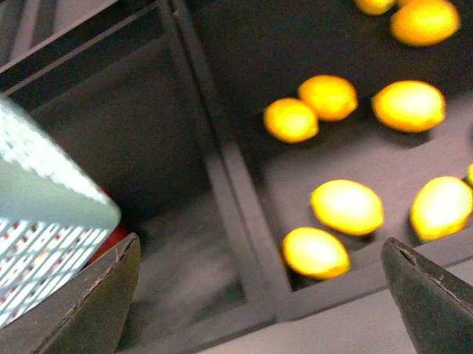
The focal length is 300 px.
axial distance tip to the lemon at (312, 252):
16.4 cm
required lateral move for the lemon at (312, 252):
right
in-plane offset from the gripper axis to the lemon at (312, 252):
right: 7.5 cm, down: 16.1 cm
